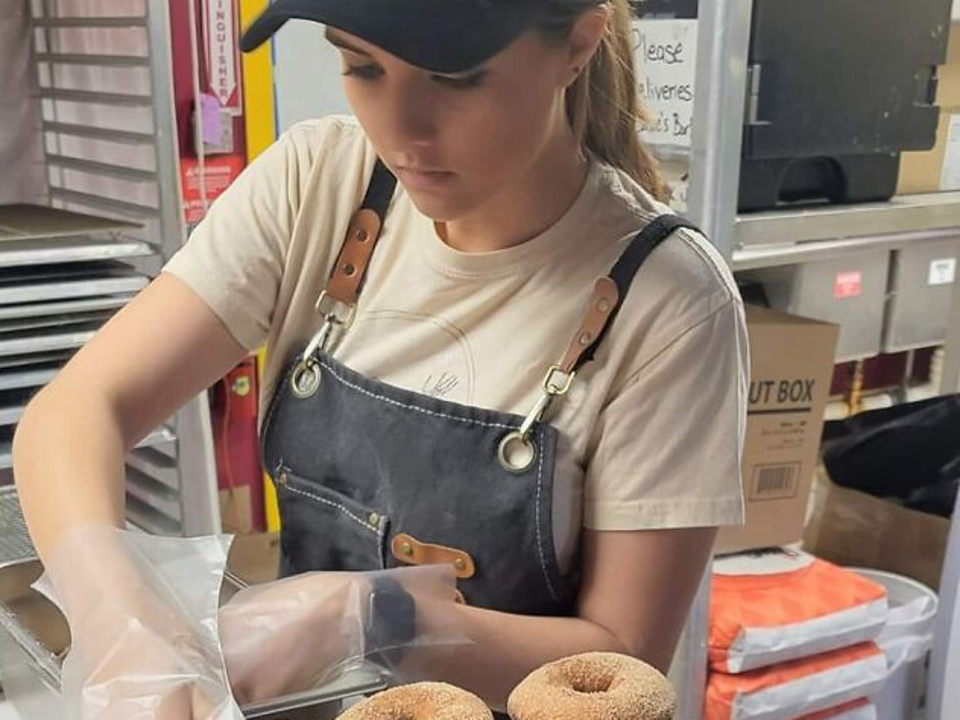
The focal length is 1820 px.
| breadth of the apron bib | 0.22 m |
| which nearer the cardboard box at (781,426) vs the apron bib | the apron bib |
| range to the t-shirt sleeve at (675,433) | 1.30 m |
